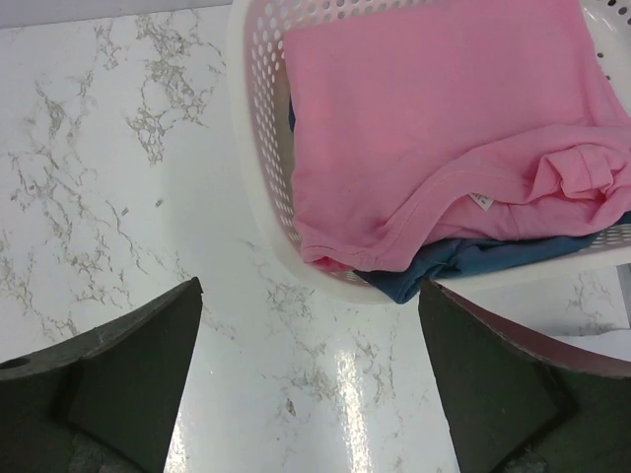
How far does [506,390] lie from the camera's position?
83 mm

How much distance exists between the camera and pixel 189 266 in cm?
30.7

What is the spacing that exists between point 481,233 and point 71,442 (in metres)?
0.24

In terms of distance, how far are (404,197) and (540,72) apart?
149 millimetres

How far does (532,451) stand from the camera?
7.4 cm

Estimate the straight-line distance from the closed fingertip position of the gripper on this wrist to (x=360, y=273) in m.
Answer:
0.09

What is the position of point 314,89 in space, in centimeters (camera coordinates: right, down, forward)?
(0.0, -10.6, 27.4)

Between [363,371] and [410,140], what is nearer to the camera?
[410,140]

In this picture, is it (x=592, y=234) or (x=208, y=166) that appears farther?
(x=208, y=166)

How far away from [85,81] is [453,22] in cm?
30.5

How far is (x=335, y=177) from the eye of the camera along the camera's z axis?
0.842 ft

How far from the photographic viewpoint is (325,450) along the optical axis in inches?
11.44

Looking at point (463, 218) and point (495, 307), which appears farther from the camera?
point (495, 307)

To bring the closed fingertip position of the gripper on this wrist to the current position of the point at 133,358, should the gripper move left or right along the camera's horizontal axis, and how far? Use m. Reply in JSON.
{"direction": "left", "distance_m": 0.042}

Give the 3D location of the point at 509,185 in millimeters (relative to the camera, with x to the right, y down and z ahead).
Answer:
(128, -34, 251)

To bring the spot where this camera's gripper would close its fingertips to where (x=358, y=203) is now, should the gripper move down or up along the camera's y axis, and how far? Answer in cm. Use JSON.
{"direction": "up", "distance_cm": 4.3}

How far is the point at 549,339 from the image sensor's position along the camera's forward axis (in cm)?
9.0

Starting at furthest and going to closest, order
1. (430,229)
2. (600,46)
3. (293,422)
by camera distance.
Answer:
(600,46)
(293,422)
(430,229)

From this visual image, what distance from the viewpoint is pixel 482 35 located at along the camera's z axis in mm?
289

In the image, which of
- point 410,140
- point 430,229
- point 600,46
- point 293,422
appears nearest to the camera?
point 430,229

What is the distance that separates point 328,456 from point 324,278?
15.6 cm

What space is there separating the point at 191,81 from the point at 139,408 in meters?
0.30

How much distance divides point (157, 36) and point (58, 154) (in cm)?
13.1

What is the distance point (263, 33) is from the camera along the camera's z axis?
0.25 meters

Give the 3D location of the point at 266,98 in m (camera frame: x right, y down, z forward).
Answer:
(-0.033, -0.098, 0.270)

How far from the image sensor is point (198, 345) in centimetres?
29.9

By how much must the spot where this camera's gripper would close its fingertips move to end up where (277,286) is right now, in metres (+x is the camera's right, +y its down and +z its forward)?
(-0.027, 0.018, 0.157)
